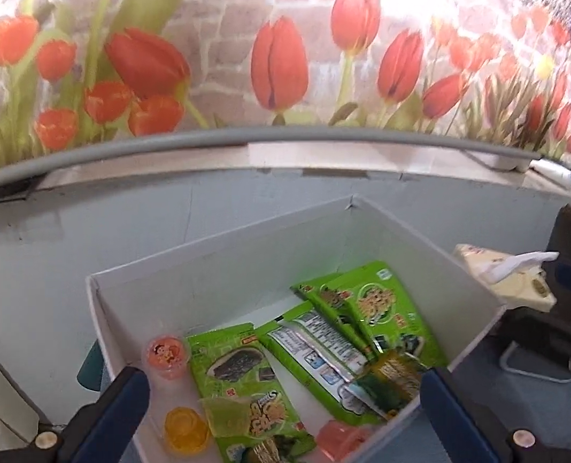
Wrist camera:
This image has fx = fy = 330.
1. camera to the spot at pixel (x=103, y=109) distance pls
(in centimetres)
27.0 centimetres.
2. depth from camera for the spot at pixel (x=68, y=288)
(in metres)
0.404 metres.
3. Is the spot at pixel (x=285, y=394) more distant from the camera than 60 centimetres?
No.
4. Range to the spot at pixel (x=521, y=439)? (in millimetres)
55 millimetres.
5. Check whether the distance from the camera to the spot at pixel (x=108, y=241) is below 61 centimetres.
Yes.
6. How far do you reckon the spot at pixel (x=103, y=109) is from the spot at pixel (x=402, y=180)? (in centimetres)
37.7 centimetres.
